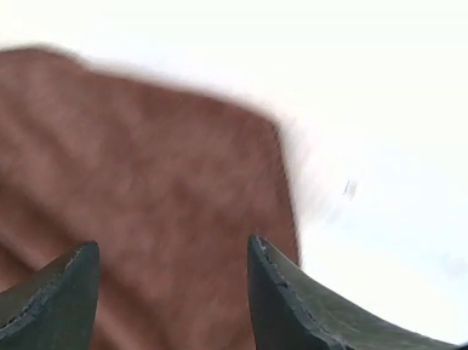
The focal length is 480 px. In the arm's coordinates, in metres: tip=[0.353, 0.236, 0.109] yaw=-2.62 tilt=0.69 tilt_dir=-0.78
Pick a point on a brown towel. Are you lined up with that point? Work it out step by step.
Brown towel: at (5, 159)
Spot straight below the gripper: (213, 195)
Error right in the image ≈ -0.108 m
Error up in the image ≈ 0.015 m
Image right, in the arm's axes = (cos(yaw), sin(yaw)) = (cos(-2.62), sin(-2.62)) = (-0.867, -0.498)
Image up, in the arm's axes = (-sin(yaw), cos(yaw)) = (0.498, -0.867)
Move = error right · image right + error up · image up = -0.108 · (-0.867, -0.498) + 0.015 · (0.498, -0.867) = (0.101, 0.041) m
Goal = tip + move = (0.353, 0.236) + (0.101, 0.041) = (0.454, 0.277) m
Length of the move = √(0.101² + 0.041²) = 0.109 m
Lined up (within 0.02 m)? 0.109 ≥ 0.02, so no
